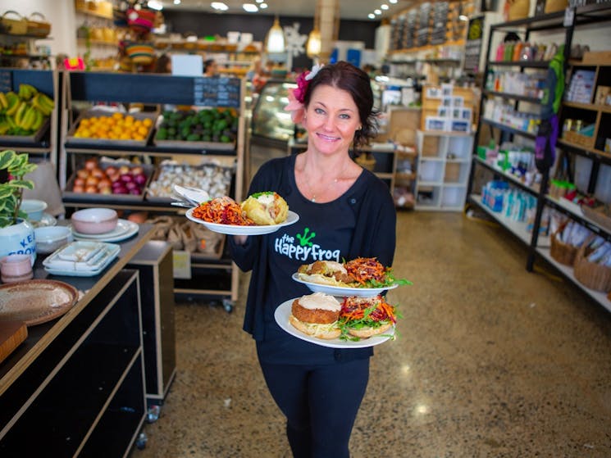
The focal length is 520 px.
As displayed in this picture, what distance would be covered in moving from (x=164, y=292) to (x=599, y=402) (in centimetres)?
264

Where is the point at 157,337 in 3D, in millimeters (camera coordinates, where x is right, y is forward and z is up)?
(-783, 2764, -575)

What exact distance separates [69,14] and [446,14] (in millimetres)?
7709

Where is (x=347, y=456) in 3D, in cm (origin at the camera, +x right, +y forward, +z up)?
(15, 191, -83)

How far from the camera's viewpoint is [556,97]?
4797 millimetres

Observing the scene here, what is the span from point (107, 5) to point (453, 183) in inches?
351

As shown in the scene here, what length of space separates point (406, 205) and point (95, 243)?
5711 mm

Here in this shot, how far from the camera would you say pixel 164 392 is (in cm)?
292

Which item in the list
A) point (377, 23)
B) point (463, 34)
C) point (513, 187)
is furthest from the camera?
point (377, 23)

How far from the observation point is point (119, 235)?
232cm

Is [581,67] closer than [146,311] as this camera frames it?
No

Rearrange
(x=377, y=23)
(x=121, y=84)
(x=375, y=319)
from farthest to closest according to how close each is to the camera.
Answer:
(x=377, y=23) → (x=121, y=84) → (x=375, y=319)

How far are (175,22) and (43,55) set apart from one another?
39.0 feet

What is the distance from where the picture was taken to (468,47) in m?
8.96

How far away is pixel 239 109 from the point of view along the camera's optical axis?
3.97m

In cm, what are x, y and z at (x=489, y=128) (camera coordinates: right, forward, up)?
(270, 771, 148)

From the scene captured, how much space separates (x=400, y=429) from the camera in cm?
284

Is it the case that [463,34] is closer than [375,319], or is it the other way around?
[375,319]

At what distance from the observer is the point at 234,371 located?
10.8 feet

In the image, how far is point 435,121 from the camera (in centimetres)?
731

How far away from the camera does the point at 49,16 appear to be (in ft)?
32.3

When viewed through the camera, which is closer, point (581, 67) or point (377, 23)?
point (581, 67)

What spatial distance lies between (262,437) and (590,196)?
3.72m
